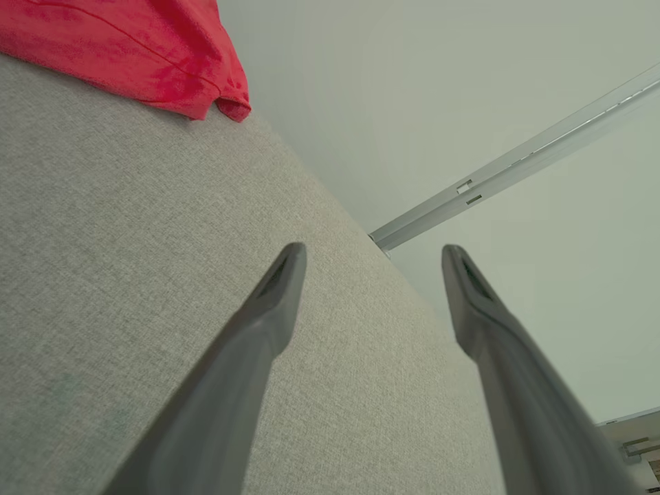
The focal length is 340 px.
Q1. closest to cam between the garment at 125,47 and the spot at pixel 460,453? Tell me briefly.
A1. The garment at 125,47, by the look of it.

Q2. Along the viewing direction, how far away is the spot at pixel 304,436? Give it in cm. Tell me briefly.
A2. It's roughly 22.6 cm from the lens.

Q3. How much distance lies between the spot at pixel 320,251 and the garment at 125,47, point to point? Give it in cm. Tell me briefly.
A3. I'd say 21.9 cm.

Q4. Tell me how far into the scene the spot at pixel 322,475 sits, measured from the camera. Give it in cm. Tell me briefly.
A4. Estimated at 22.3 cm.

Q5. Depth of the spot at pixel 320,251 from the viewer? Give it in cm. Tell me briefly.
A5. 34.3 cm.

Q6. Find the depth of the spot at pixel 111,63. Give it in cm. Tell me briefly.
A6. It's 21.9 cm away.

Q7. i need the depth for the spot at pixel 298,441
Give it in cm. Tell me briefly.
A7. The camera is 22.1 cm from the spot at pixel 298,441.

